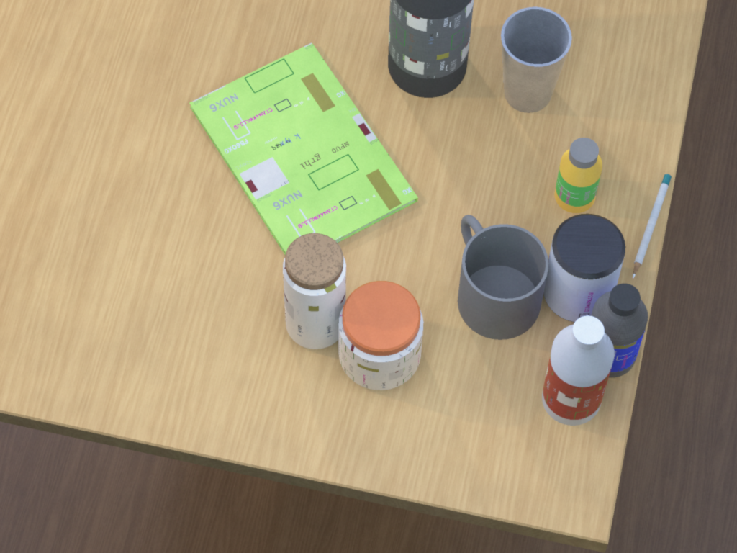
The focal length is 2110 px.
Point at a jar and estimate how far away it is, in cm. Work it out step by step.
Position in the image: (314, 290)
Endpoints: (284, 291), (345, 291)
Apparent size = 345 - 284 = 61 px
True size ≈ 6.1 cm
Distance = focal length * true size / apparent size = 2110 * 6.1 / 61 = 211.0 cm
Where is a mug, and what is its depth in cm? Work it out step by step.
Position in the image: (501, 279)
Endpoints: (500, 339), (505, 224)
Apparent size = sqrt((505 - 500)^2 + (339 - 224)^2) = 115 px
True size ≈ 12.2 cm
Distance = focal length * true size / apparent size = 2110 * 12.2 / 115 = 223.8 cm
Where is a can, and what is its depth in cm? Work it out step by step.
Position in the image: (583, 264)
Endpoints: (549, 259), (618, 276)
Apparent size = sqrt((618 - 549)^2 + (276 - 259)^2) = 71 px
True size ≈ 7.2 cm
Distance = focal length * true size / apparent size = 2110 * 7.2 / 71 = 214.0 cm
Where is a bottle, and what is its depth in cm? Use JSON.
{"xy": [622, 324], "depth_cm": 207.8}
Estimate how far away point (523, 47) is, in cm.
229.1
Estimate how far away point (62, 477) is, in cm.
304.4
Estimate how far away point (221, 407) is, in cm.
215.1
